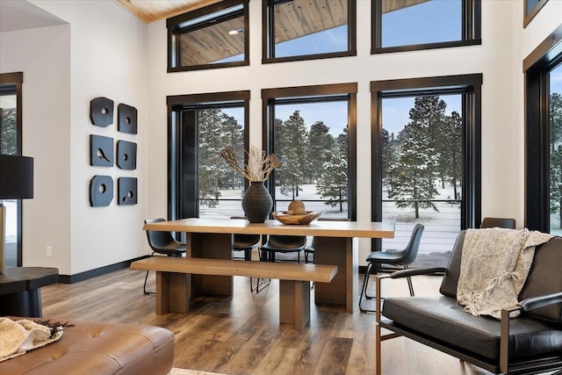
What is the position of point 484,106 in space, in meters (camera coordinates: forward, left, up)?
(4.97, -2.48, 0.99)

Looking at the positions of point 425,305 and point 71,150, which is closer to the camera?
point 425,305

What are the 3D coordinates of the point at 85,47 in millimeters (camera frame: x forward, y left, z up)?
(5000, 2398, 1714)

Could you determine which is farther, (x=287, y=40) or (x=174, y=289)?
(x=287, y=40)

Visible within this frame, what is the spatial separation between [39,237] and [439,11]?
567cm

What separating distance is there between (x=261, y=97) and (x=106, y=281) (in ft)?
10.3

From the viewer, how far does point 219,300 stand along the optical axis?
4.02 metres

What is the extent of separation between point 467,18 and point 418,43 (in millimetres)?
634

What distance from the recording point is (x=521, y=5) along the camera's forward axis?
4578 millimetres

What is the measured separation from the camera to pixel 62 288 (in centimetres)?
453

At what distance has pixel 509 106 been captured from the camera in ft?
16.0

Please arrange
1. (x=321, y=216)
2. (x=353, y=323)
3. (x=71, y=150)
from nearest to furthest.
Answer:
1. (x=353, y=323)
2. (x=71, y=150)
3. (x=321, y=216)

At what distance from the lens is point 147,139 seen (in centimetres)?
624

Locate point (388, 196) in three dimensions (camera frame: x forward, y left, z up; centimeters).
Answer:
(538, -142, -12)

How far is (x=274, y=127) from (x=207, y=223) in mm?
2351

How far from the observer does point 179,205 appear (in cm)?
630

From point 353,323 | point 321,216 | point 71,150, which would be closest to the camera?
point 353,323

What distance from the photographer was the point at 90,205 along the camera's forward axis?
5031 mm

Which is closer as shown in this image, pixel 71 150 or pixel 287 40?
pixel 71 150

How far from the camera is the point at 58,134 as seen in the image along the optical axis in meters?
4.77

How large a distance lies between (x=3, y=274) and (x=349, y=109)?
4264 mm

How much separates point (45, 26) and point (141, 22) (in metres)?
1.61

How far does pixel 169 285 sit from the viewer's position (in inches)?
144
